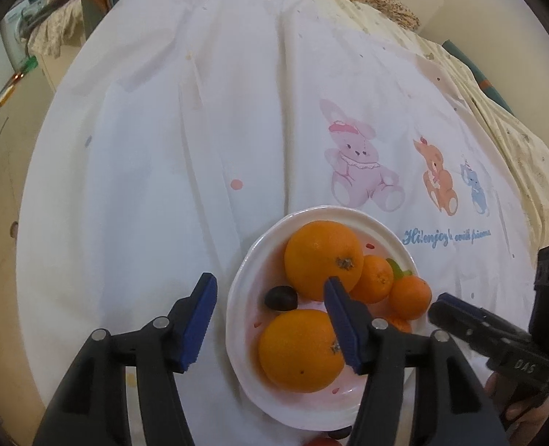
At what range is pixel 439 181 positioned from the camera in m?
0.288

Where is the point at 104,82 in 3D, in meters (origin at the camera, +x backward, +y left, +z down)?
(-0.141, 0.167, -0.140)

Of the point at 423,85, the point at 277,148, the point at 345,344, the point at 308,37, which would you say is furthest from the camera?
the point at 423,85

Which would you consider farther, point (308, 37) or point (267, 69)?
point (308, 37)

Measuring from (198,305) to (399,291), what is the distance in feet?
0.552

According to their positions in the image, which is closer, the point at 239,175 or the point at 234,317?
the point at 234,317

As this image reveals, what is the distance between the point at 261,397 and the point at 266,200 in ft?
0.515

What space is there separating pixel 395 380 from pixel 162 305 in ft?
0.459

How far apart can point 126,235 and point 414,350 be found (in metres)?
0.176

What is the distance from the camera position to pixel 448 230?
259 millimetres

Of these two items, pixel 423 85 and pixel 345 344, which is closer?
pixel 345 344

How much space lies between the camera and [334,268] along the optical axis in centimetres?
14.5

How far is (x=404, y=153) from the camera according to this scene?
28.0 cm

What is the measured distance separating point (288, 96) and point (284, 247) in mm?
186

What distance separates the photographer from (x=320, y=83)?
10.80 inches

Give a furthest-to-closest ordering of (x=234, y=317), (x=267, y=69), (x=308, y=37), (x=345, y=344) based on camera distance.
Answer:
(x=308, y=37) → (x=267, y=69) → (x=234, y=317) → (x=345, y=344)

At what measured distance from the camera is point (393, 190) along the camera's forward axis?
0.814 ft

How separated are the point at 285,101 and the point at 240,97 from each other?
54 millimetres

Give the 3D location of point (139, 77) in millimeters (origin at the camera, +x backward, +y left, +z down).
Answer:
(-163, 138, -149)

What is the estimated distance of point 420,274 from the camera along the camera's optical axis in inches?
8.58

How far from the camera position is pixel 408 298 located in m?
0.165

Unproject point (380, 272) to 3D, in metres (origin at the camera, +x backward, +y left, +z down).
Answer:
(-0.177, -0.093, 0.043)

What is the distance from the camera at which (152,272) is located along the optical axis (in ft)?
0.449
